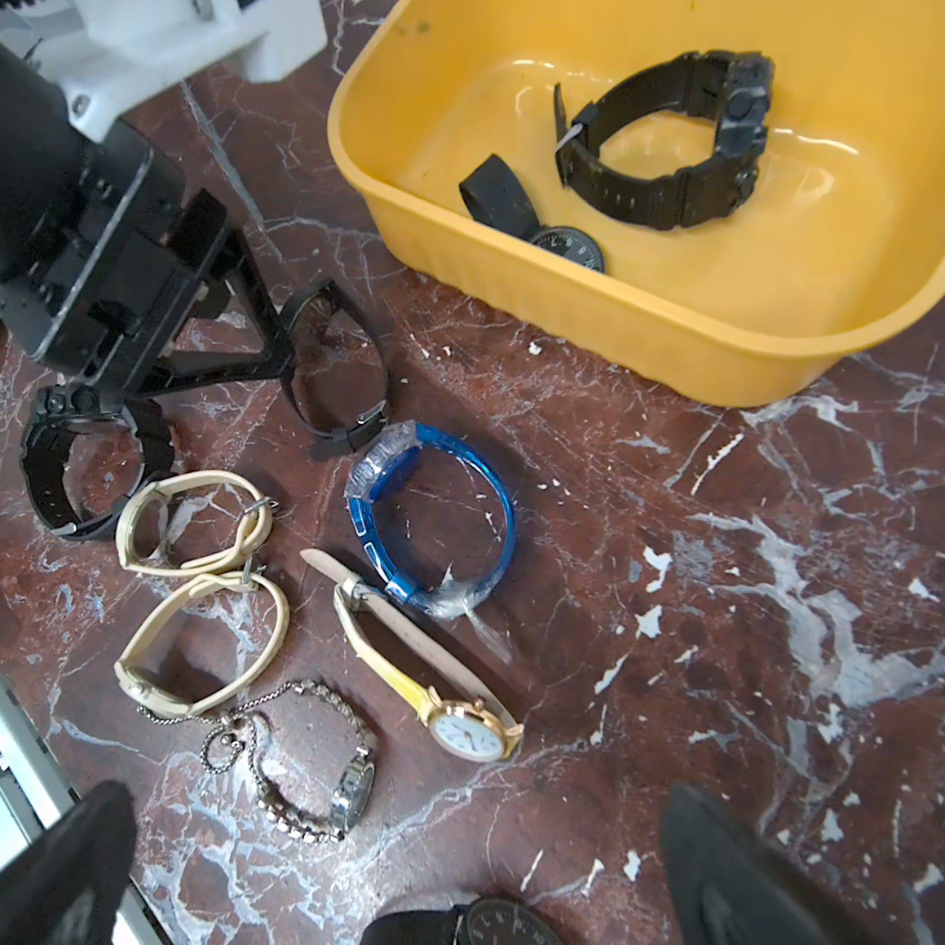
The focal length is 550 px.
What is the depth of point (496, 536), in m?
0.25
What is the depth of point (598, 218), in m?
0.28
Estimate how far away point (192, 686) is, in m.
0.26
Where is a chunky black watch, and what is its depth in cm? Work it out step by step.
Location: (734, 76)
Edge pixels: (558, 142), (766, 138)
Apparent size = √((766 - 558)² + (142 - 138)²) = 208 px
True size ≈ 8.5 cm
Depth = focal length × true size / apparent size = 550 × 8.5 / 208 = 22.5 cm
